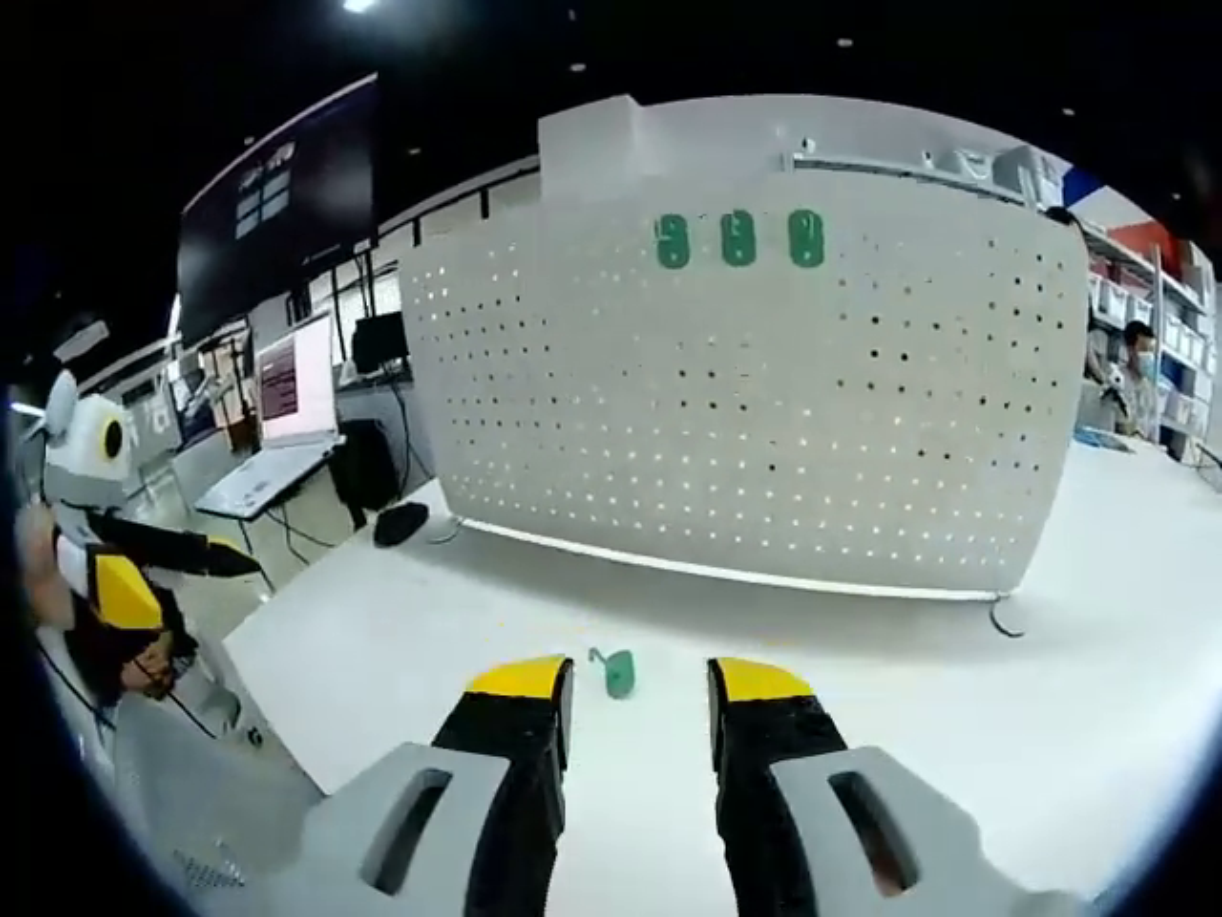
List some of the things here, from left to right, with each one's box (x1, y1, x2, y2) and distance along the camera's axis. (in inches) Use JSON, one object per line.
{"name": "white pegboard", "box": [401, 172, 1086, 592], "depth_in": 10.8}
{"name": "green plastic hook", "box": [588, 648, 634, 699], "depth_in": 11.6}

